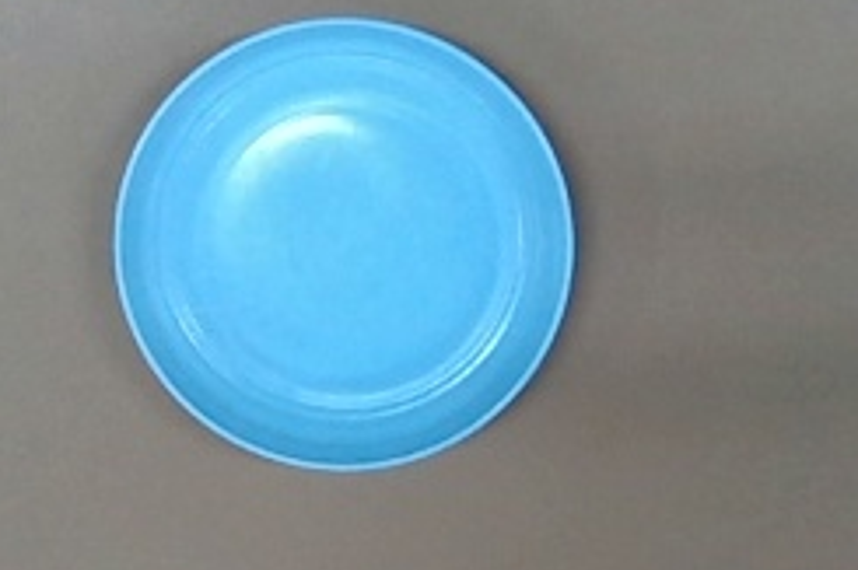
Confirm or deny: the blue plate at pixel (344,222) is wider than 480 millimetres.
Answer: No
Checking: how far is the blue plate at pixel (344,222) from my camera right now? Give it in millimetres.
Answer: 609 millimetres
